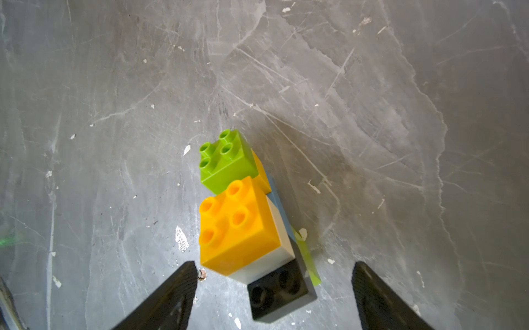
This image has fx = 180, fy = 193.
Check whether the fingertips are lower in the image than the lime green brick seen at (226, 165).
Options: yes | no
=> yes
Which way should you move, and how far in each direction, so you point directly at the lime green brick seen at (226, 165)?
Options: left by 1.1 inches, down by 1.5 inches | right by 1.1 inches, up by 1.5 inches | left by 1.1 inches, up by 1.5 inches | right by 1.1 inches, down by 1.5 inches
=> left by 1.1 inches, up by 1.5 inches
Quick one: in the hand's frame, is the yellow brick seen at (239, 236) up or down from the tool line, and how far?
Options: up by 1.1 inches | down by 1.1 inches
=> up by 1.1 inches
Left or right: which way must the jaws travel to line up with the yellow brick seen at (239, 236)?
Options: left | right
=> left
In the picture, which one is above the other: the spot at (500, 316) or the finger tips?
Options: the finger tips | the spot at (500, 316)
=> the finger tips
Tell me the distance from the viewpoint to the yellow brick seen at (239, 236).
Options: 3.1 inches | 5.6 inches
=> 3.1 inches
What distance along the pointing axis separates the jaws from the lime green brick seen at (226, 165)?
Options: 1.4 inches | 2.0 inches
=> 1.4 inches
